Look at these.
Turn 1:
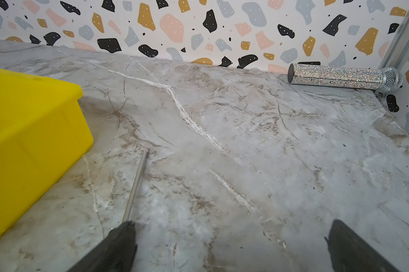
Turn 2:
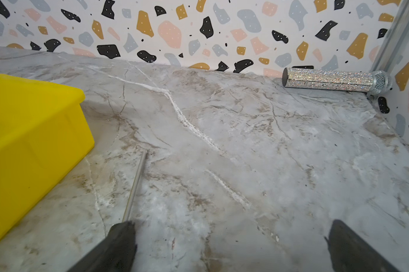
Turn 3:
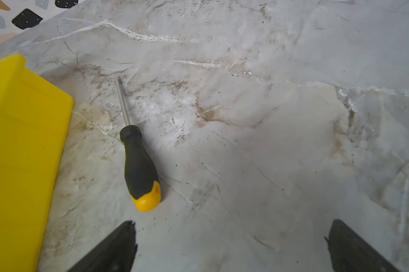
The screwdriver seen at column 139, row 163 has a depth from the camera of 18.2 cm.
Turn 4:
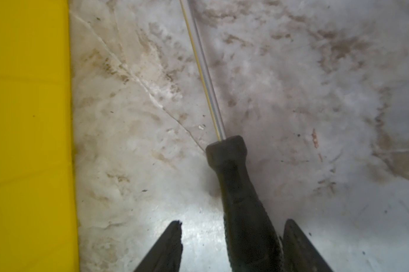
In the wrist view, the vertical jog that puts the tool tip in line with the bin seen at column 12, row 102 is 5.2 cm up.
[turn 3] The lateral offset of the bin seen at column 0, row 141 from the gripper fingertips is 21.1 cm left.
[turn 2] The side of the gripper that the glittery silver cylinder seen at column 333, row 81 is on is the right.
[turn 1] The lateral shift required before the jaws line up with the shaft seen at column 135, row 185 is 9.9 cm left.
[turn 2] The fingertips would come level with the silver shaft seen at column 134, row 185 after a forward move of 10.3 cm.
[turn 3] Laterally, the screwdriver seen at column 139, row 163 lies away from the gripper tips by 8.4 cm left.
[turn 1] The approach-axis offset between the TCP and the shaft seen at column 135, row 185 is 9.4 cm.
